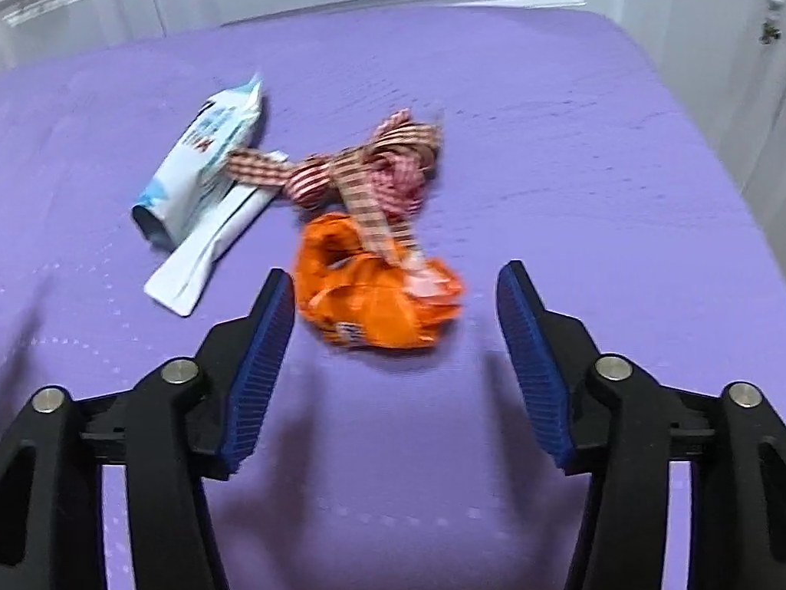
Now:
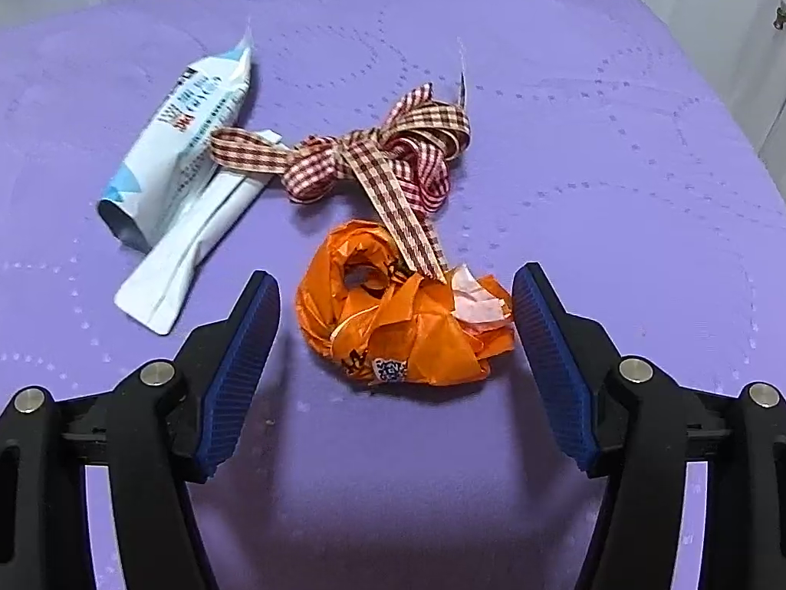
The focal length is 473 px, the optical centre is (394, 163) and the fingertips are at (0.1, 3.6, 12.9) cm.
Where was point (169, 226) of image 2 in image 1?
[192, 229]
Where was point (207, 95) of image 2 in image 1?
[224, 123]
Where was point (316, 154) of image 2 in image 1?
[312, 167]
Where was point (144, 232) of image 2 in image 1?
[171, 233]
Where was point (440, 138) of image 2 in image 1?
[415, 151]
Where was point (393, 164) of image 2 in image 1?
[374, 174]
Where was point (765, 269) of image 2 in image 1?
[722, 264]
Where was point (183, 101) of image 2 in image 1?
[203, 128]
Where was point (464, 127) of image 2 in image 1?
[436, 142]
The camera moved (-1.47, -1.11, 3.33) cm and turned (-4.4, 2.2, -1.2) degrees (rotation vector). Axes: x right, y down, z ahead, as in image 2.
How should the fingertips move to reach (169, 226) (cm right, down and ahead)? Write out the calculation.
Match in image 1: (192, 229)
Lens distortion: significant, but it mostly cancels in the depth
With the camera's turn undone = (192, 229) rotated by (4.4, -2.2, 1.2) degrees = (171, 189)
Parallax in y = 189 - 226 = -37 px
Pixels from centre = 189 - 163 = 26 px
Depth = (focal length × move down - pixels from centre × move ahead) / parallax = (473 × (-1.11) - 26 × 3.33) / (-37) = (-525.03 - 86.58) / (-37) = -611.61 / (-37) = 16.5 cm
Right of the camera ≈ -8.7 cm
Down from the camera ≈ 2.4 cm
Offset = (right, down, depth) - fingertips = (-8.7, 2.4, 16.5) - (0.1, 3.6, 12.9) = (-8.8, -1.2, 3.6) cm
If I closed now, would that point be between the fingertips? no
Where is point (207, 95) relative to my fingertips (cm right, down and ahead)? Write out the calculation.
Match in image 1: (224, 123)
Lens distortion: too large to triangulate
Depth ≈ 19.9 cm
Right of the camera ≈ -8.4 cm
Down from the camera ≈ -3.1 cm
Offset = (right, down, depth) - fingertips = (-8.4, -3.1, 19.9) - (0.1, 3.6, 12.9) = (-8.5, -6.7, 7.0) cm
If I closed now, would that point be between the fingertips? no
